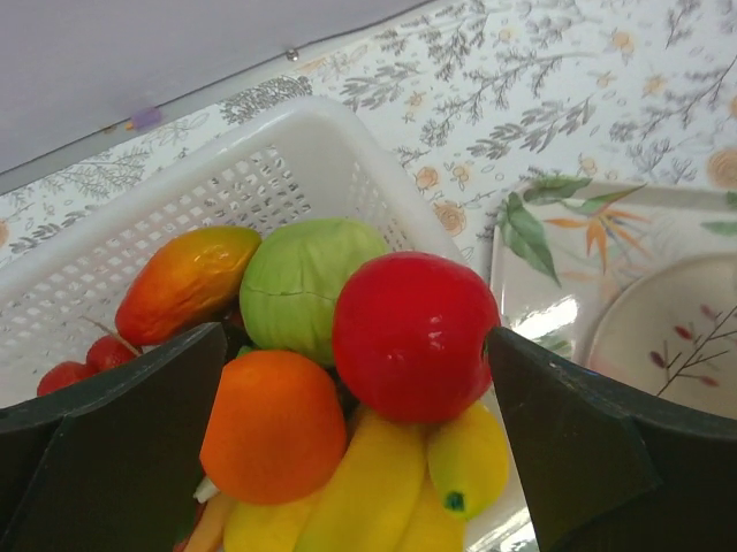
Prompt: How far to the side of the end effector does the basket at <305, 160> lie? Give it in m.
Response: 0.035 m left

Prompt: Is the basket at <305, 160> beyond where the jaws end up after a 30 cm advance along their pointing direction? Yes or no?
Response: no

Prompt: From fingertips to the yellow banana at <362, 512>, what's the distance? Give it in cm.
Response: about 6.6 cm

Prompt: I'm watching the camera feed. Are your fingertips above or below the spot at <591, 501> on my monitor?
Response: above

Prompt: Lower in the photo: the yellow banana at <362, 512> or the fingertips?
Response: the yellow banana at <362, 512>

